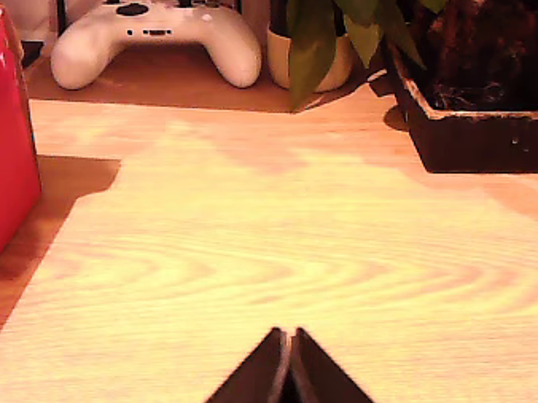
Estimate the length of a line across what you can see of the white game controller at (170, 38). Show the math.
True span ≈ 15.1 cm
Edge pixels: (57, 40), (255, 38)
Span in the image = √((255 - 57)² + (40 - 38)²) = 198 px
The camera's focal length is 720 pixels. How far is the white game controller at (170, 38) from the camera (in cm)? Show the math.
Depth = focal length × true span / span in the image = 720 × 15.1 / 198 = 54.9 cm
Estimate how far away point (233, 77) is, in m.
0.558
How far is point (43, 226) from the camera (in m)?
0.400
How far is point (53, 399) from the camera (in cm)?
29.2
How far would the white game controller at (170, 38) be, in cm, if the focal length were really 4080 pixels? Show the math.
Depth = focal length × true span / span in the image = 4080 × 15.1 / 198 = 311.2 cm
